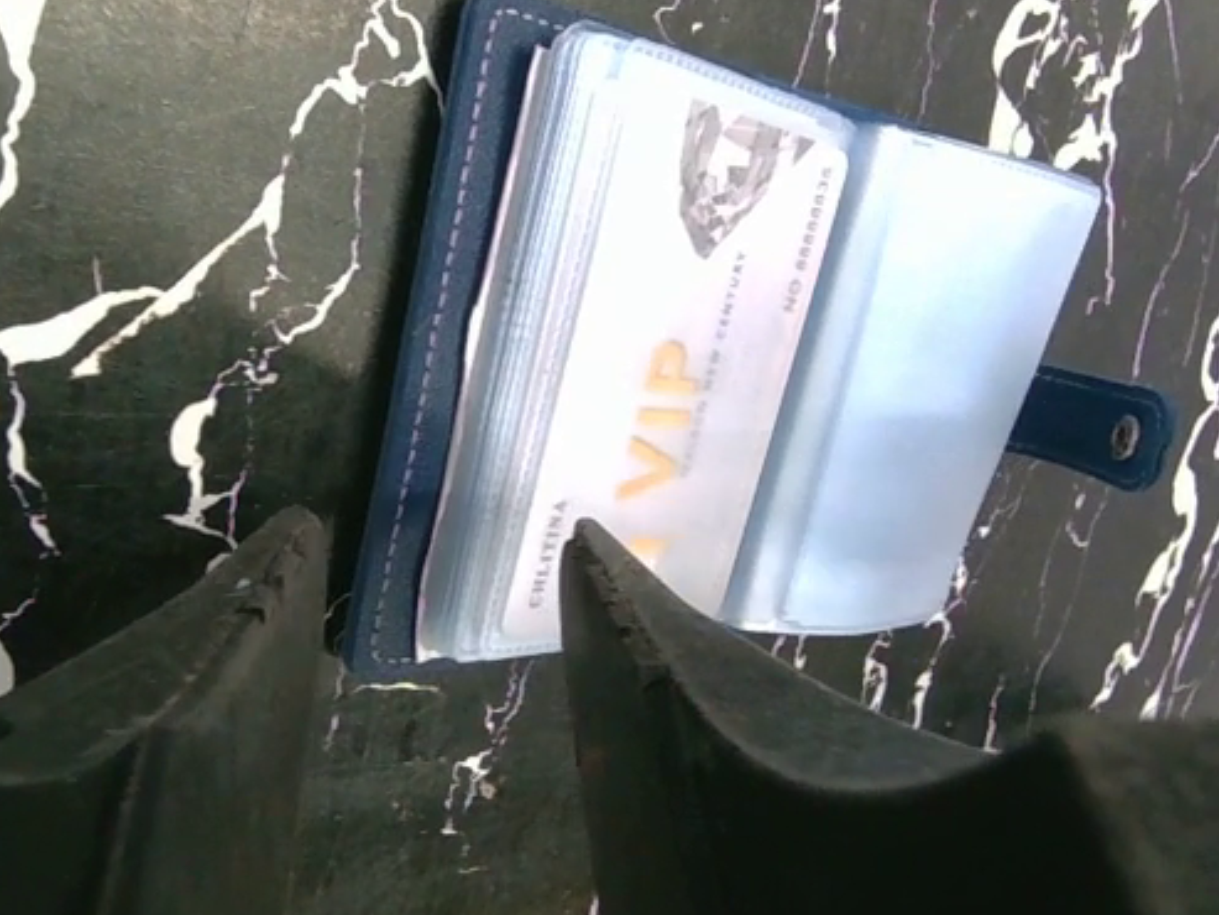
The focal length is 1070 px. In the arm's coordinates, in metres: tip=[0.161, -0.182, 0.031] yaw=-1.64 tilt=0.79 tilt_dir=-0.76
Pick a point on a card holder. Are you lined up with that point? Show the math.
Card holder: pixel (1094, 424)
Going straight down, the gripper lands at: (392, 509)
Offset right in the picture ≈ 0.149 m
Offset up in the picture ≈ -0.004 m
Picture right, in the arm's axes = (cos(yaw), sin(yaw)) = (cos(-1.64), sin(-1.64)) = (-0.069, -0.998)
Picture up, in the arm's axes = (-sin(yaw), cos(yaw)) = (0.998, -0.069)
Move = offset right * picture right + offset up * picture up = 0.149 * (-0.069, -0.998) + (-0.004) * (0.998, -0.069) = (-0.014, -0.148) m
New position = tip + move = (0.161, -0.182) + (-0.014, -0.148) = (0.147, -0.330) m
Length of the move = sqrt((-0.014)^2 + (-0.148)^2) = 0.149 m
Lined up (within 0.02 m)? 0.149 >= 0.02, so no
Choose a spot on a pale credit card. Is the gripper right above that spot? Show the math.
Pale credit card: pixel (730, 159)
Going straight down, the gripper lands at: (392, 509)
Offset right in the picture ≈ 0.053 m
Offset up in the picture ≈ 0.050 m
Picture right, in the arm's axes = (cos(yaw), sin(yaw)) = (cos(-1.64), sin(-1.64)) = (-0.069, -0.998)
Picture up, in the arm's axes = (-sin(yaw), cos(yaw)) = (0.998, -0.069)
Move = offset right * picture right + offset up * picture up = 0.053 * (-0.069, -0.998) + 0.050 * (0.998, -0.069) = (0.046, -0.056) m
New position = tip + move = (0.161, -0.182) + (0.046, -0.056) = (0.207, -0.238) m
Length of the move = sqrt(0.046^2 + (-0.056)^2) = 0.072 m
Lined up (within 0.02 m)? 0.072 >= 0.02, so no
